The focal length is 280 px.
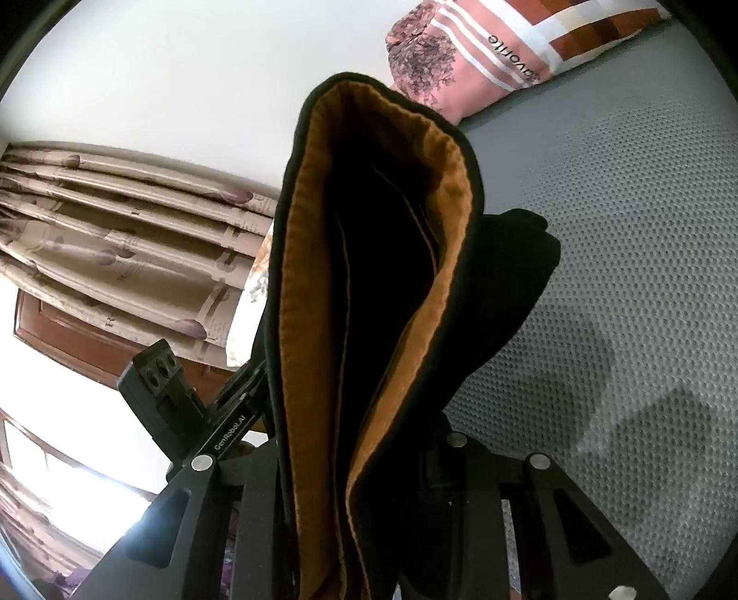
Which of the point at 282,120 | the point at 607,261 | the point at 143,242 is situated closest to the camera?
the point at 607,261

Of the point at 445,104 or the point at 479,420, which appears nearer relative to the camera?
the point at 479,420

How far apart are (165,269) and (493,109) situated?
1.12m

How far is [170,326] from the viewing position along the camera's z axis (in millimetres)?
856

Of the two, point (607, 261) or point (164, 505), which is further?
point (607, 261)

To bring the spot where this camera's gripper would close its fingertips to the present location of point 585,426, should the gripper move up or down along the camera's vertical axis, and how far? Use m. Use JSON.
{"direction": "down", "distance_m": 0.031}

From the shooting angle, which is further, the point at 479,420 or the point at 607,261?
the point at 479,420

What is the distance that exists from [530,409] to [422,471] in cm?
12.9

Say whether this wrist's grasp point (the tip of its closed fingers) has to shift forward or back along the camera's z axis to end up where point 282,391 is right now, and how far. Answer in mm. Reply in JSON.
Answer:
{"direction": "back", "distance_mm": 71}

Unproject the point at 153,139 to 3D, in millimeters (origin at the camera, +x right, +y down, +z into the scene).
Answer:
(-776, -621, 661)

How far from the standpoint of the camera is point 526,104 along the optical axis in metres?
0.22

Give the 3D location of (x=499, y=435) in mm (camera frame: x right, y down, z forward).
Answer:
(95, 89, 175)

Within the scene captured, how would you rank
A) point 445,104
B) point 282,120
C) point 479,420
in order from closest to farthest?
point 479,420
point 445,104
point 282,120

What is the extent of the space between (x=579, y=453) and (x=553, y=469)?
9.4 centimetres

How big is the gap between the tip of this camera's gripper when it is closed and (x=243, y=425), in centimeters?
9.8

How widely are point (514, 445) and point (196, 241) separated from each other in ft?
3.61

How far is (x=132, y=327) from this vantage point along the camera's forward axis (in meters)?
0.80

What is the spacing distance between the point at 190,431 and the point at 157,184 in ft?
3.59

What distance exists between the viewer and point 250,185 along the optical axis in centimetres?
96.1

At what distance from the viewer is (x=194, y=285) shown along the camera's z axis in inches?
36.94

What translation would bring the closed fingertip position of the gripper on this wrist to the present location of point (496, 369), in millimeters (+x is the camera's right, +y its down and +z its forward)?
(97, 8, 70)

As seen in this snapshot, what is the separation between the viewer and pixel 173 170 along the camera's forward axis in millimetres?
835

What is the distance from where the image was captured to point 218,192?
2.933 ft

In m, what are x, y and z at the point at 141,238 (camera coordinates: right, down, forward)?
(-0.843, -0.270, 0.786)

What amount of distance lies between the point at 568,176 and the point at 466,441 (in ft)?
0.72

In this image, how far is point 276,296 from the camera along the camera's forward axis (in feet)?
0.19

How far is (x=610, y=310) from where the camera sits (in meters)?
0.13
